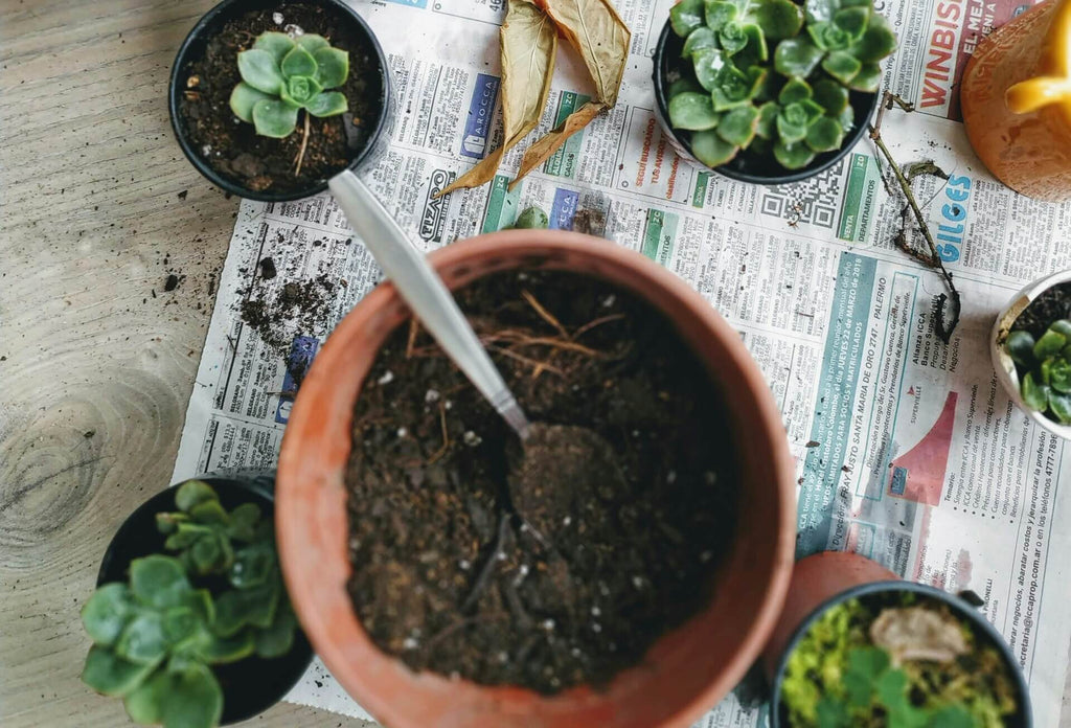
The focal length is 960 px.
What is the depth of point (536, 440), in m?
0.278
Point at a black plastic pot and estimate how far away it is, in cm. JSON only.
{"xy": [746, 157], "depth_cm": 31.1}
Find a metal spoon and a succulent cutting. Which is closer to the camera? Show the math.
Metal spoon: at (425, 293), depth ≈ 25.5 cm
Succulent cutting: at (288, 82), depth ≈ 30.3 cm
Depths: 25.5 < 30.3
Closer to the camera: metal spoon
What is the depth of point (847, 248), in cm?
33.7
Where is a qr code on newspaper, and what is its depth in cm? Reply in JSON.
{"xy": [807, 198], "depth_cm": 33.9}
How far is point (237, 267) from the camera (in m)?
0.339
